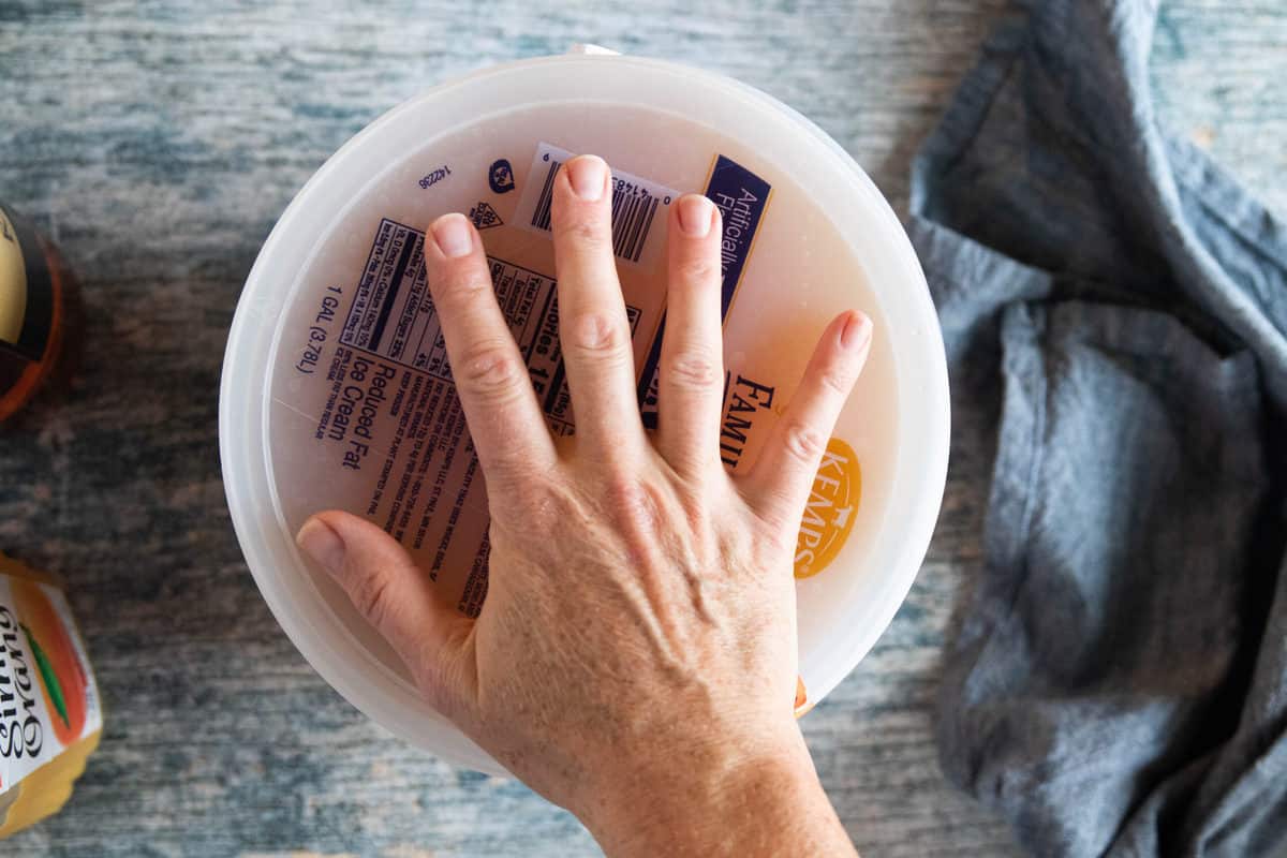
Would you mind estimating how wide the white plastic bucket is? (Unit: millimeters) Answer: 205 millimetres
Can you tell how far the white plastic bucket is from the camera? (Unit: millimeters) Answer: 402 millimetres
